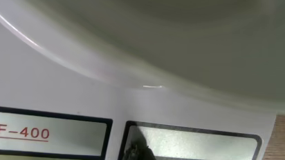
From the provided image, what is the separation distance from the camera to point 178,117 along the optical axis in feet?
0.316

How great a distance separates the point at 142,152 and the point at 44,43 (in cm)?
5.5

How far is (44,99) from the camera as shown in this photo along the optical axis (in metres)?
0.083

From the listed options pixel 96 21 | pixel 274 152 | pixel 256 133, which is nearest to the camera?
pixel 96 21

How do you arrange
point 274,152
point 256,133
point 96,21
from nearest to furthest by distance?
point 96,21 < point 256,133 < point 274,152

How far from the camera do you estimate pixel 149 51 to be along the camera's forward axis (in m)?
0.083

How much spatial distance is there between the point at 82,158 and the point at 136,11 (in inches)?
2.45

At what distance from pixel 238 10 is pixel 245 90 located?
0.113ft

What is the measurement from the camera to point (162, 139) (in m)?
0.097

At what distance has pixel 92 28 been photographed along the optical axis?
0.080m

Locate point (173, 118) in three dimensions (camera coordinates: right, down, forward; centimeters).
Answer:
(1.3, 1.6, 9.6)

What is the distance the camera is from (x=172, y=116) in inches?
3.76

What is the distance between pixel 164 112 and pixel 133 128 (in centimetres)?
1.4

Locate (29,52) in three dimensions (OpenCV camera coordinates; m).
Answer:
(-0.040, -0.010, 0.080)

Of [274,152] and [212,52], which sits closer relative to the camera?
[212,52]

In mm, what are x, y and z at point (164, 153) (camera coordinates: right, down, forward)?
(10, 33, 99)

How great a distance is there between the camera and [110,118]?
0.090 m

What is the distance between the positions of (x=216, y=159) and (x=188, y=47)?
5.7 cm

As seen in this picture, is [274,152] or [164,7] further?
[274,152]

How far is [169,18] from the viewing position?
8.6 centimetres

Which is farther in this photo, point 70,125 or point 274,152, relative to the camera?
point 274,152

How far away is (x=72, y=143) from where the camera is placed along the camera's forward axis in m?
0.089
